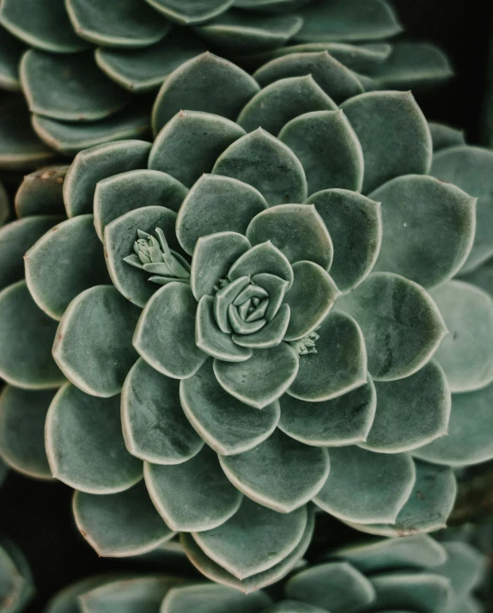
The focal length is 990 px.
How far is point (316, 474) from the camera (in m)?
0.263
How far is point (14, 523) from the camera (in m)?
0.337
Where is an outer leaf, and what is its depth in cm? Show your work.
Pixel: (252, 539)
Endpoints: (203, 552), (306, 524)
Size in pixels = sqrt((306 - 203)^2 + (552 - 524)^2) = 107 px
Physical size ≈ 2.9 cm
Depth = focal length * physical size / size in pixels = 990 * 2.9 / 107 = 26.8 cm
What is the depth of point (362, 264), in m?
0.268
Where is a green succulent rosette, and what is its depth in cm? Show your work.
Pixel: (307, 586)
Endpoints: (49, 603), (482, 573)
Size in pixels = sqrt((482 - 49)^2 + (603 - 573)^2) = 434 px
Physical size ≈ 12.5 cm
Depth = focal length * physical size / size in pixels = 990 * 12.5 / 434 = 28.5 cm
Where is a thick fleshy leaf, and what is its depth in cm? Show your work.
Pixel: (257, 578)
Endpoints: (198, 569), (305, 550)
Size in pixels = sqrt((305 - 198)^2 + (569 - 550)^2) = 109 px
Physical size ≈ 2.9 cm
Depth = focal length * physical size / size in pixels = 990 * 2.9 / 109 = 26.3 cm
